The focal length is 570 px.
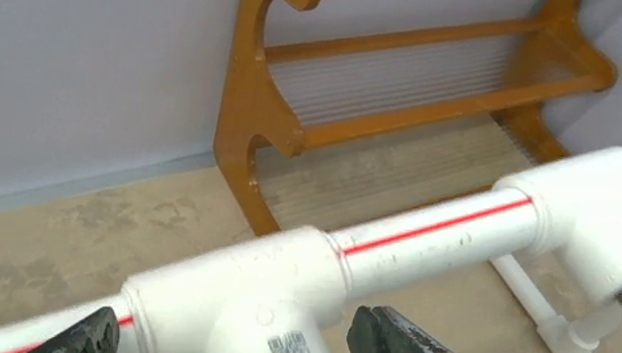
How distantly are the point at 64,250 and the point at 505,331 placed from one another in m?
0.496

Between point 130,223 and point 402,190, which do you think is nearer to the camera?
point 130,223

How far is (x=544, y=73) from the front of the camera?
844 millimetres

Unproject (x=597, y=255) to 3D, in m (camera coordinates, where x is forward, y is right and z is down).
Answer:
(0.209, 0.103, 0.029)

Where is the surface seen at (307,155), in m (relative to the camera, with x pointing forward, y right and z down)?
(0.754, -0.007, -0.026)

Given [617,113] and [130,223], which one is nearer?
[130,223]

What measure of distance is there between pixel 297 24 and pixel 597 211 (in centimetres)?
46.3

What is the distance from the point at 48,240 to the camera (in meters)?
0.588

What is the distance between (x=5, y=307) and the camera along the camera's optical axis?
0.529 metres

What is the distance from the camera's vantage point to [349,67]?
0.701 metres

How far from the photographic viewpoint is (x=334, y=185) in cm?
73.1

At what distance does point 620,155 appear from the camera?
0.241 metres

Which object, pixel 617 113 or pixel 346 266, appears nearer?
pixel 346 266

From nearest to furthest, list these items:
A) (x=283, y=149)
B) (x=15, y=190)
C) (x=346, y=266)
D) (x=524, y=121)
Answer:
(x=346, y=266)
(x=283, y=149)
(x=15, y=190)
(x=524, y=121)

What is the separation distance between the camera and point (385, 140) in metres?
0.809

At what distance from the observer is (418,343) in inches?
4.60

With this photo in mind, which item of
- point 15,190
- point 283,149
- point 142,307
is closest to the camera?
point 142,307

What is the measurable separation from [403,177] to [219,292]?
630 mm

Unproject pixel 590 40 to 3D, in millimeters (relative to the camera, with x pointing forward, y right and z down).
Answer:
(804, 375, -181)

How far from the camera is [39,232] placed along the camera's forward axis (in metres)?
0.590

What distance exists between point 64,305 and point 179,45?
0.284 meters

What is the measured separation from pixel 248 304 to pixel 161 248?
0.482 m

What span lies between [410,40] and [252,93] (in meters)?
0.237
